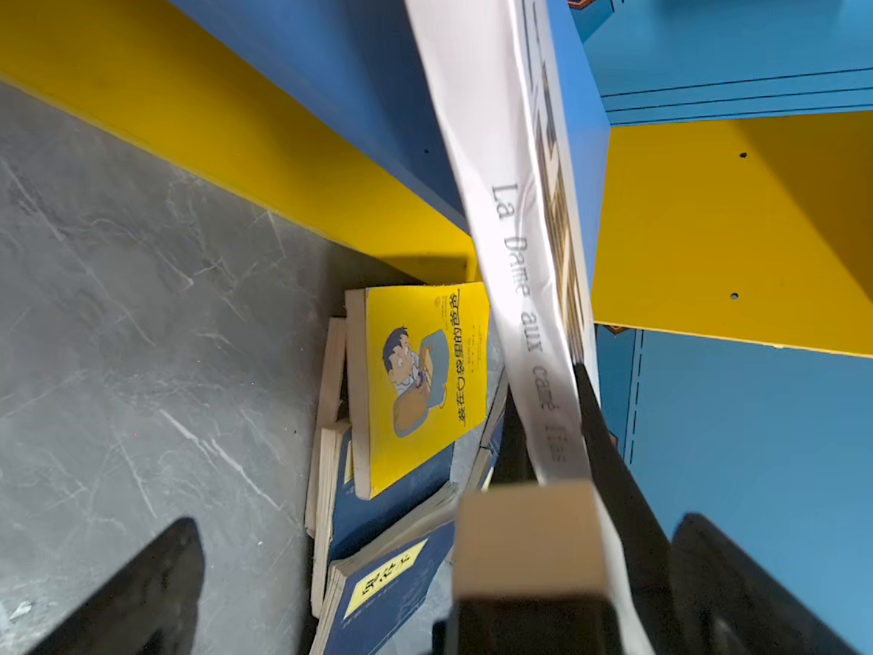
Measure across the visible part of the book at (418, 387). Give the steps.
Physical span: about 14.2 cm
Opposite edges: (414, 286), (422, 463)
Apparent span = sqrt((422 - 414)^2 + (463 - 286)^2) = 177 px
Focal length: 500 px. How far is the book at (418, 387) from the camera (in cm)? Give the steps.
Depth = focal length * physical span / apparent span = 500 * 14.2 / 177 = 40.1 cm
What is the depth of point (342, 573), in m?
0.351
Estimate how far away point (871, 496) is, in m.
0.666
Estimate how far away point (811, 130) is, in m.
0.451
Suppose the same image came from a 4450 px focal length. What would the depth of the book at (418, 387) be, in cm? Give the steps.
Depth = focal length * physical span / apparent span = 4450 * 14.2 / 177 = 357.0 cm
